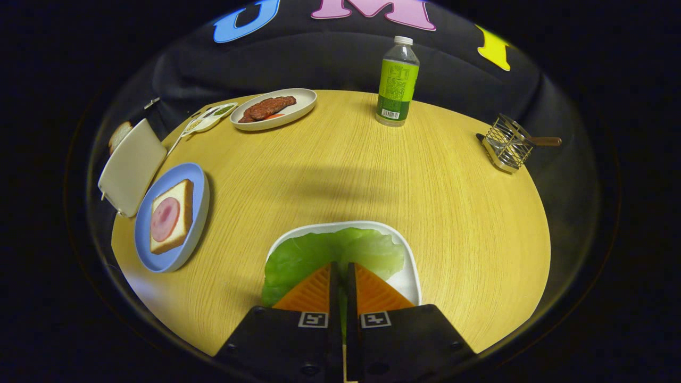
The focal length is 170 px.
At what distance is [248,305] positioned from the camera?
121 millimetres

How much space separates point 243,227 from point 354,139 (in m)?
0.222

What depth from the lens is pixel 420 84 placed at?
1.296ft

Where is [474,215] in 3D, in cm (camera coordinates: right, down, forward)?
(17.1, 2.5, 18.4)

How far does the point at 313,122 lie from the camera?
309 millimetres

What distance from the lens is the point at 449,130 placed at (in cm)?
31.2

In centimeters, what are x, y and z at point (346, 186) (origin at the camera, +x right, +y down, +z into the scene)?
(0.1, -1.6, 21.1)

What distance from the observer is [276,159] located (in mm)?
245

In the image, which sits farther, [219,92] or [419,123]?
[219,92]

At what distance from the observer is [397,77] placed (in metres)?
0.196

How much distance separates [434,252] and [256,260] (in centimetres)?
18.4

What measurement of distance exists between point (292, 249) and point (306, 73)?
56.5 cm

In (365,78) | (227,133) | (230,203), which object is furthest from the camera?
(365,78)

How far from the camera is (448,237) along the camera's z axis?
0.550 ft

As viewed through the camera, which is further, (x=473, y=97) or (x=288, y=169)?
(x=473, y=97)

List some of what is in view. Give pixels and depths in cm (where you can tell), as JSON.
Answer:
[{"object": "lettuce leaf", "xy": [319, 252]}, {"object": "smooth white tray", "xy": [410, 277], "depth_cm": 14.2}]

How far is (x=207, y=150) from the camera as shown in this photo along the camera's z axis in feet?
0.905
